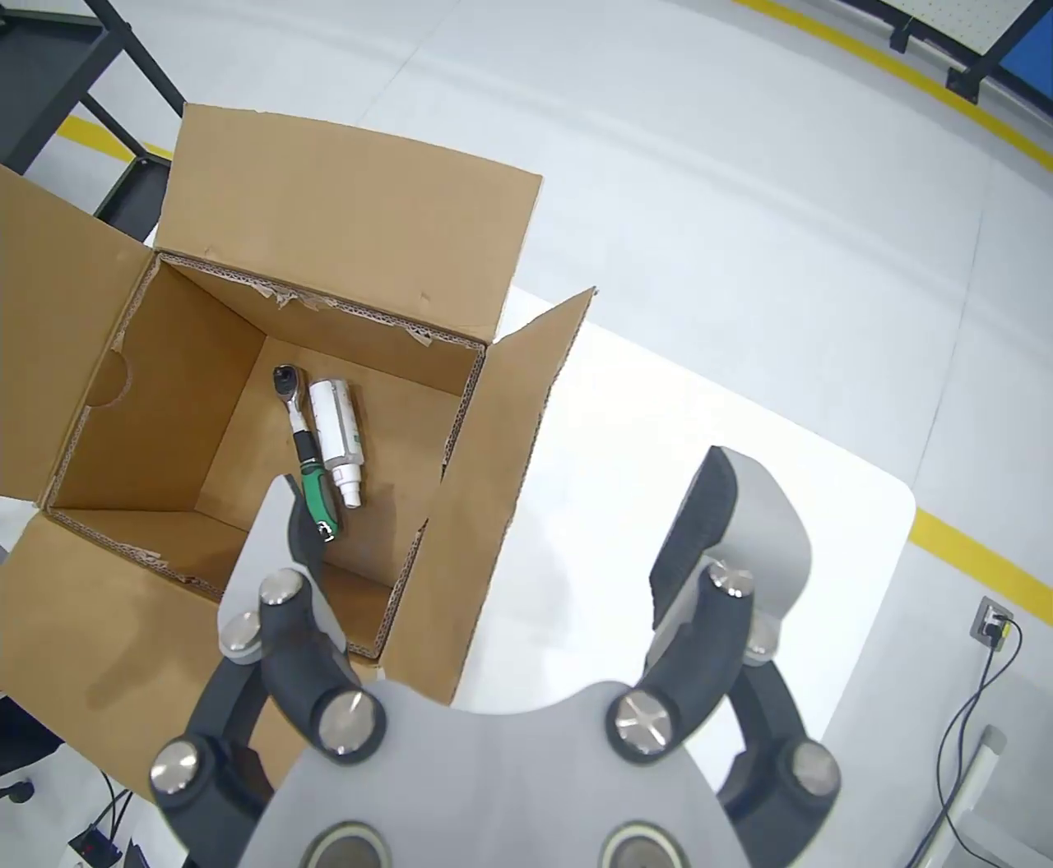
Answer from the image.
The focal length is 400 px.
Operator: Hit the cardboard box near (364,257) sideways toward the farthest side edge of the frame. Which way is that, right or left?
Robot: right
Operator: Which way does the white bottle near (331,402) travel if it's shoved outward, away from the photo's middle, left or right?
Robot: left
